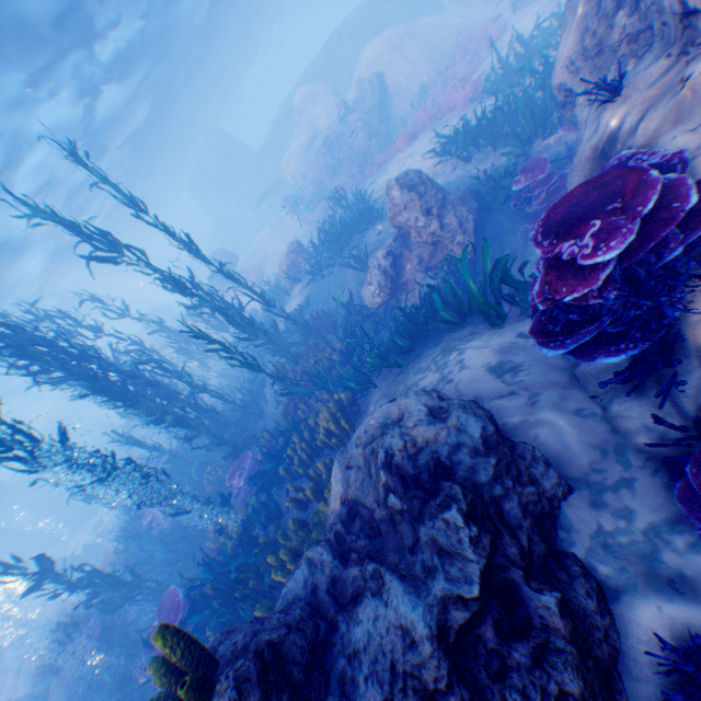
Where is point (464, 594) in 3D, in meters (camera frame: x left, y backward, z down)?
(-0.89, -2.73, 1.90)

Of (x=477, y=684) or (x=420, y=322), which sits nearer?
(x=477, y=684)

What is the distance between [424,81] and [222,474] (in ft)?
72.4

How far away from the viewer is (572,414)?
11.7ft

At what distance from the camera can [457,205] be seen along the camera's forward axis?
8.55 meters

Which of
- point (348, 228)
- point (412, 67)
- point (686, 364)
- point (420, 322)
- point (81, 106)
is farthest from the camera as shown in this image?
point (412, 67)

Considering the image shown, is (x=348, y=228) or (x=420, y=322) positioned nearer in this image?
(x=420, y=322)

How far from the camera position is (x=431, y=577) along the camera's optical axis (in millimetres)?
2959

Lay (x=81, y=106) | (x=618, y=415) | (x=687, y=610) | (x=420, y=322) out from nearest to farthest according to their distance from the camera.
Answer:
(x=687, y=610)
(x=618, y=415)
(x=420, y=322)
(x=81, y=106)

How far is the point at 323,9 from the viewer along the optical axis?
64.1m

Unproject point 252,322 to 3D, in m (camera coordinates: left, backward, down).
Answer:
(2.77, -9.91, -0.79)

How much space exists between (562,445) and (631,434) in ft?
1.84

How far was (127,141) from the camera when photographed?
2428 centimetres

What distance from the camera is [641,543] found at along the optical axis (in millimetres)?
2680

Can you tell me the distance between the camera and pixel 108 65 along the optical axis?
55.0ft

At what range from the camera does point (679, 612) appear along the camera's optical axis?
2.43 metres

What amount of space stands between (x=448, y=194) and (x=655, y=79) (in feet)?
16.1

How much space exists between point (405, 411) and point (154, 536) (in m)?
12.0

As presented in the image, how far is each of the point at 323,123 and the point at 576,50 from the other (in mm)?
22267

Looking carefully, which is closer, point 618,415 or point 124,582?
point 618,415

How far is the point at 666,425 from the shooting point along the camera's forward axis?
9.36 ft

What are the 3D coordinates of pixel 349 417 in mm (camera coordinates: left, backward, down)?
(12, -7863, 1511)

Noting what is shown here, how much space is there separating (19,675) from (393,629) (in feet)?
83.2
